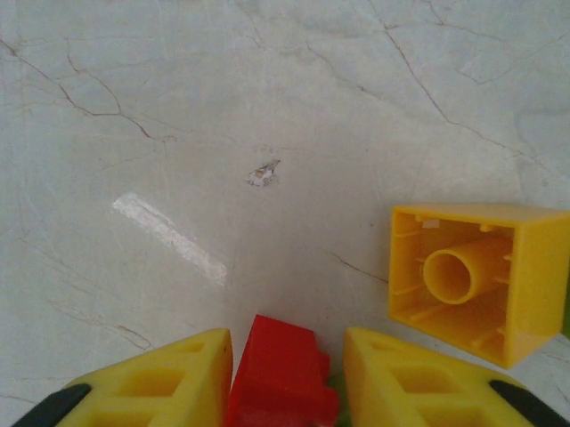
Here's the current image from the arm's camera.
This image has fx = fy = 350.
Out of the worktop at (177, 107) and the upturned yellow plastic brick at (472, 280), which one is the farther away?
The worktop is farther.
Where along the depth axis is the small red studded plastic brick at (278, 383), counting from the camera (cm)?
About 8.4 centimeters.
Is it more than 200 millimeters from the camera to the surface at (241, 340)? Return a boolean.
False
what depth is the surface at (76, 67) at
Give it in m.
0.109 meters.
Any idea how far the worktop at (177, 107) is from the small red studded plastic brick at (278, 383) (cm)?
approx 8.3 centimeters
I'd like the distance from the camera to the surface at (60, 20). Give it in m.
0.107 meters or so.
